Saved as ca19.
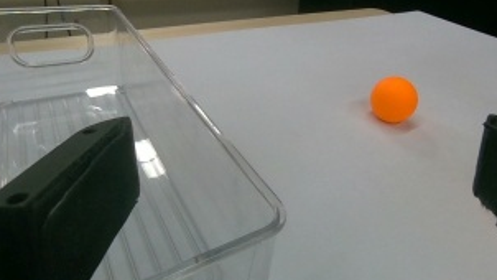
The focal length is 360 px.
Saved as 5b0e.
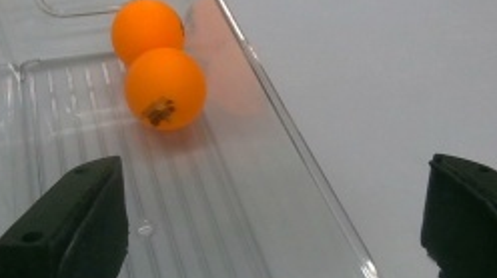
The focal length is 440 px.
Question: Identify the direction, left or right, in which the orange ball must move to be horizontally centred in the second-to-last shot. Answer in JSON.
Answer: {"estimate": "left"}

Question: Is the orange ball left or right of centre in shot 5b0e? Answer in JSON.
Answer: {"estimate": "left"}

